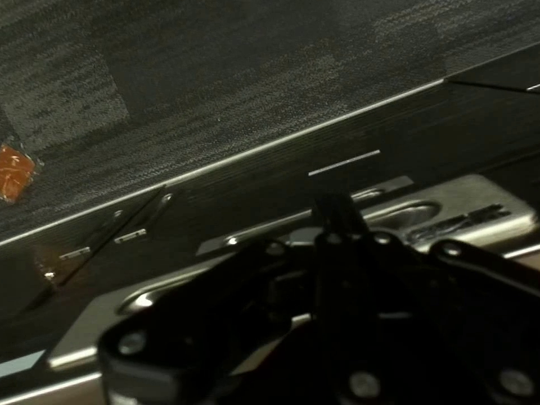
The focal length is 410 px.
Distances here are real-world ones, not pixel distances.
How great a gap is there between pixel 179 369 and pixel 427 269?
0.211 feet

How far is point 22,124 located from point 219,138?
0.394 metres

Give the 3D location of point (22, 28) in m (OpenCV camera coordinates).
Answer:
(-0.460, -0.322, 0.758)

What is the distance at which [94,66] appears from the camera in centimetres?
77.1

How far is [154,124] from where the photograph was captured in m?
0.794

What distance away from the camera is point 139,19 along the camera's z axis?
2.443 feet

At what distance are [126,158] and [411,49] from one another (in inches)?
22.48

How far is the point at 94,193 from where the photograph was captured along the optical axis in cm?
83.9

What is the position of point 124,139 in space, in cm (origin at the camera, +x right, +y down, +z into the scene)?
(-28.7, -12.3, 80.5)

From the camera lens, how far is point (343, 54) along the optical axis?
29.20 inches

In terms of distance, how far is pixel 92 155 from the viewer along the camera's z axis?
0.817 m

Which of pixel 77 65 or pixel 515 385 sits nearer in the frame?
pixel 515 385

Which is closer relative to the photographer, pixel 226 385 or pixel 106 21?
pixel 226 385

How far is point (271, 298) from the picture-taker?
0.121 meters

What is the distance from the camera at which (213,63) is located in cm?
75.8

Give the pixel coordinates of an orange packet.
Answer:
[9, 174]

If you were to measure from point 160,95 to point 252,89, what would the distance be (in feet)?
0.577
